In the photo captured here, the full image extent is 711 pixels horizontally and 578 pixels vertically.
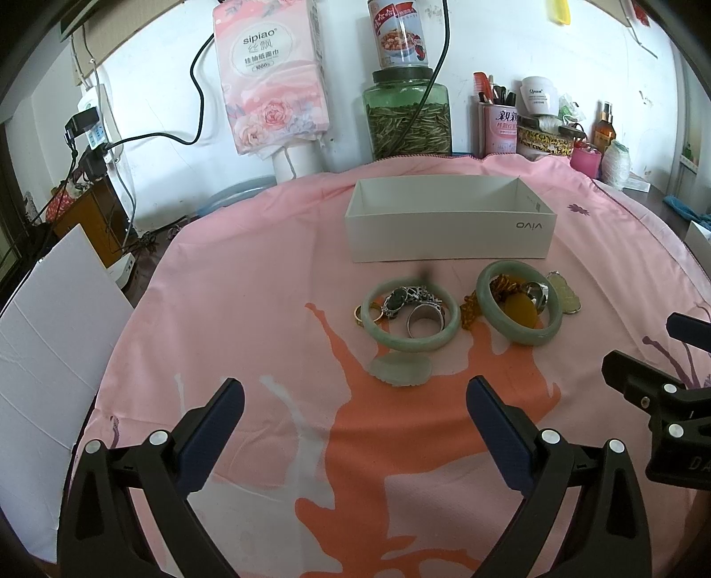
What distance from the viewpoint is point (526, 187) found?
0.739 feet

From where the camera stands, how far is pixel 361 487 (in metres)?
0.115

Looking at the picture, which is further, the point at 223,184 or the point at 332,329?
the point at 223,184

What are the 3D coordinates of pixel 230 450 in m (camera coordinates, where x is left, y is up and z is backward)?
(0.077, -0.090, -0.136)

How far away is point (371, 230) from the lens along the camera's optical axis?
0.220 m

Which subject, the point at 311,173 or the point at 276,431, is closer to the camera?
the point at 276,431

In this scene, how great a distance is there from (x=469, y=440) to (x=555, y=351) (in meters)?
0.088

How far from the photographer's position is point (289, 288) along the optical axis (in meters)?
0.236

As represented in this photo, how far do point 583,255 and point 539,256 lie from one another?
6.3cm

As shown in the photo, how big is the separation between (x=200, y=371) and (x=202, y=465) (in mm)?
139

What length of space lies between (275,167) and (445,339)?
331mm

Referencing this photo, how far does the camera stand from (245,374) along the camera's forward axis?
17.8cm

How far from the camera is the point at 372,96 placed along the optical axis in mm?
292

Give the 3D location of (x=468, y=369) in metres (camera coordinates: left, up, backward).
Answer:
(-0.069, -0.041, -0.155)

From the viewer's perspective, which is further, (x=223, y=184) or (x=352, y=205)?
(x=223, y=184)

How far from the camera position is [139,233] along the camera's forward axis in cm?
47.6

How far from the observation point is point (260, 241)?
0.999 feet

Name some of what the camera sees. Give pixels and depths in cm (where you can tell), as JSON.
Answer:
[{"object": "thin gold ring", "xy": [372, 315]}, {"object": "green glass jar", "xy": [407, 118]}, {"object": "pale green bangle", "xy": [410, 320]}, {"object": "white open box", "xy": [449, 240], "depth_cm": 21.6}, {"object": "pink tissue pack", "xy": [271, 76], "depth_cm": 23.9}]
